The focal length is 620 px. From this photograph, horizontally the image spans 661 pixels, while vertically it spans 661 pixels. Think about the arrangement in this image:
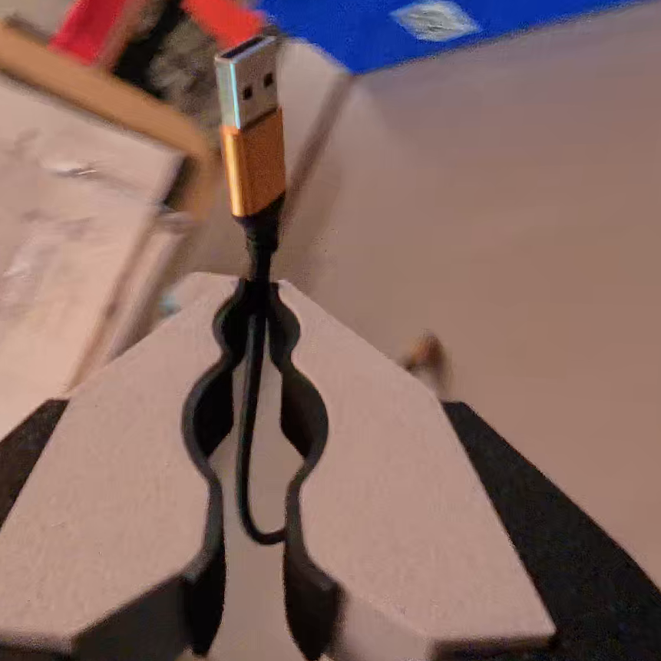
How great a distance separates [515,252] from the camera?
0.316m

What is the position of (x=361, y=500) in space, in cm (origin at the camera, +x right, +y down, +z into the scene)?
(0.4, 2.2, 8.0)

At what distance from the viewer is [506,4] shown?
377 mm

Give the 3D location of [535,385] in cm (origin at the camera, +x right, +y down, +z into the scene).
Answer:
(8.5, 2.4, 27.4)

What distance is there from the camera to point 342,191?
466 mm

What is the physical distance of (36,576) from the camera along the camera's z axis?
66mm

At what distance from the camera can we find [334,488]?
0.267 ft

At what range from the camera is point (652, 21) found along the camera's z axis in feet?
1.070

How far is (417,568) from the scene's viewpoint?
7.2 centimetres

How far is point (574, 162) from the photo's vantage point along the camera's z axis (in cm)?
31.7

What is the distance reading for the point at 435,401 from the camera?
0.099 m
